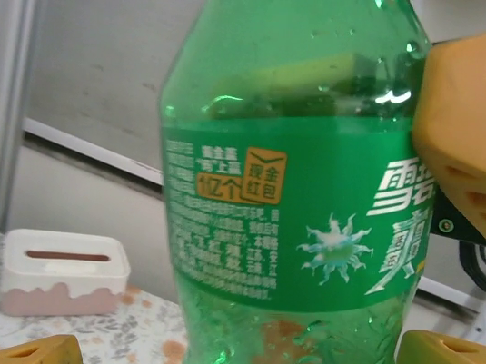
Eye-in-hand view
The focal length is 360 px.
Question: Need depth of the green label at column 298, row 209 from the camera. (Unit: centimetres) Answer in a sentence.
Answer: The camera is 5.9 centimetres from the green label at column 298, row 209.

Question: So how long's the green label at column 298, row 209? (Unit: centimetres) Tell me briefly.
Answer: Best guess, 5.2 centimetres.

